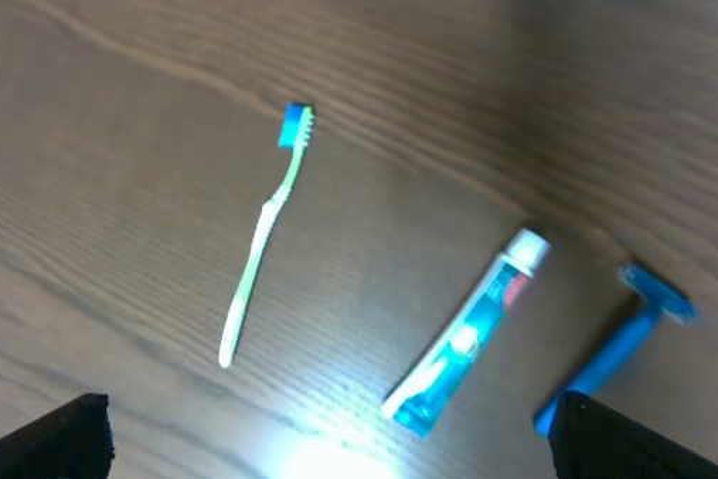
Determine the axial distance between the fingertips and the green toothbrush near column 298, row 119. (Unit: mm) Around 252 mm to go.
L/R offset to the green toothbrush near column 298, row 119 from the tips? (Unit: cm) 1.6 cm left or so.
